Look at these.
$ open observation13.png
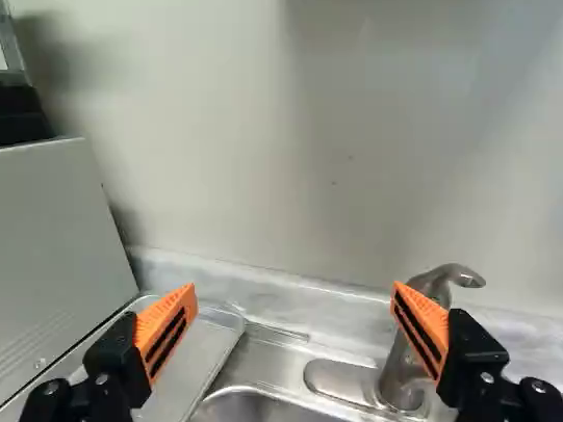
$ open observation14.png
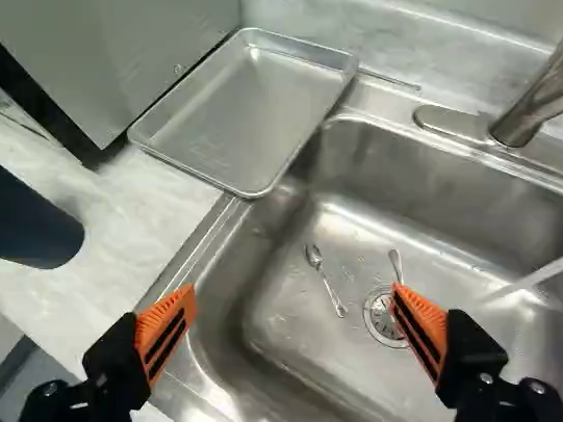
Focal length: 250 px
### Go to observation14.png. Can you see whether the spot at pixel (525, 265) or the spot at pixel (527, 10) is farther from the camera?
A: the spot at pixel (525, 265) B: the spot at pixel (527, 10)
A

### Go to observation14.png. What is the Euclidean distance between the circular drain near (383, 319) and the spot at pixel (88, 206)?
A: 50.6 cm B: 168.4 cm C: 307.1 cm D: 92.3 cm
A

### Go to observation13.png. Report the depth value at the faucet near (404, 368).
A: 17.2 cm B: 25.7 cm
B

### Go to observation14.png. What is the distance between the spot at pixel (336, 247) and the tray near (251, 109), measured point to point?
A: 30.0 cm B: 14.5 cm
A

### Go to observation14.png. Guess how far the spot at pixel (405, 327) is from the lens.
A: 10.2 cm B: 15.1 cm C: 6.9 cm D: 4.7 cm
B

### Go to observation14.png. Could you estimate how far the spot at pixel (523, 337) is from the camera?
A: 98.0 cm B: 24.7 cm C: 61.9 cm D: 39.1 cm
D

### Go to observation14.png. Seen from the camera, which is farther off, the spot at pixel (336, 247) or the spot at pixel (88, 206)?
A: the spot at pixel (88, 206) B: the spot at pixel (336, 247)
B

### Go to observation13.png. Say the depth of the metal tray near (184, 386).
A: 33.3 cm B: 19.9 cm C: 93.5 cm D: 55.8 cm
A

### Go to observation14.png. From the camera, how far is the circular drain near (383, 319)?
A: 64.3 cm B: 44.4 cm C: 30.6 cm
B

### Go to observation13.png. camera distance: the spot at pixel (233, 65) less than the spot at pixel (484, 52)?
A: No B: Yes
A

